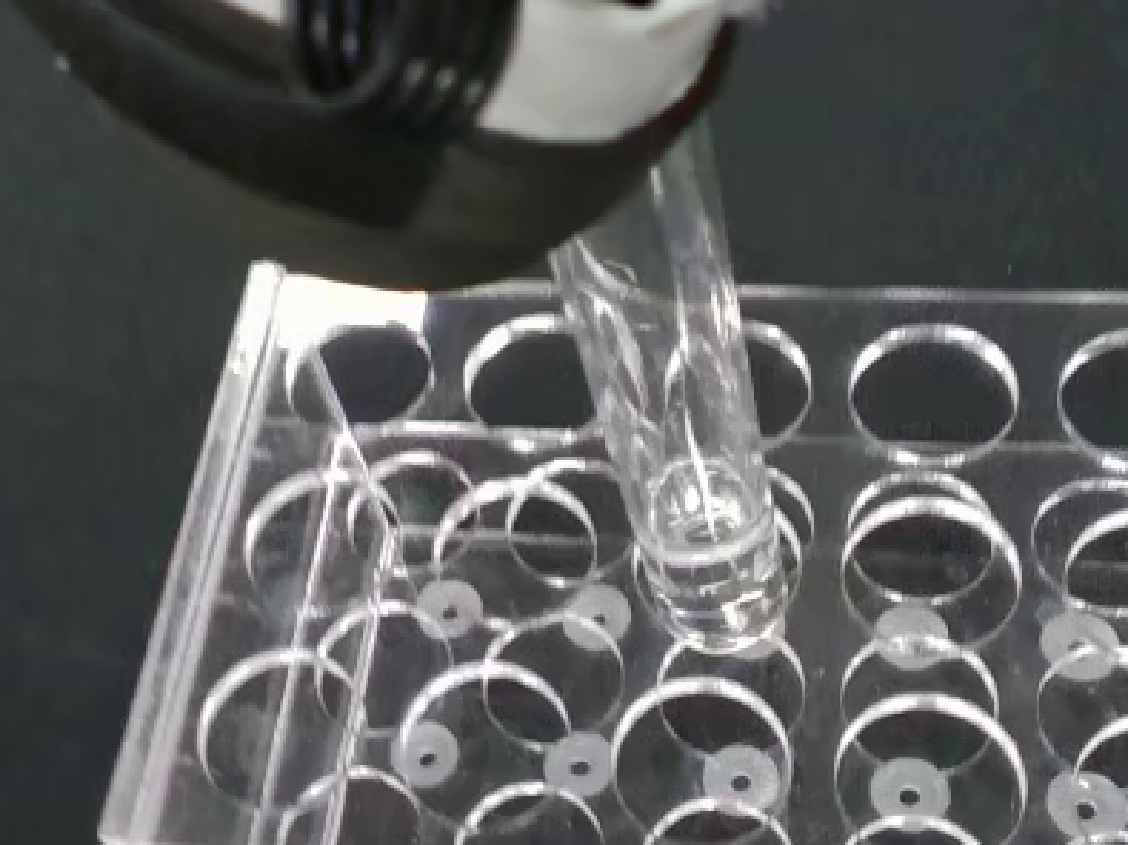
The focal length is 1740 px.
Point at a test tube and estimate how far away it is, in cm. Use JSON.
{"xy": [649, 278], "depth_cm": 16.4}
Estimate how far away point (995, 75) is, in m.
0.329
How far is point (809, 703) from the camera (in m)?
0.218
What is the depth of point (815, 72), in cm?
33.7
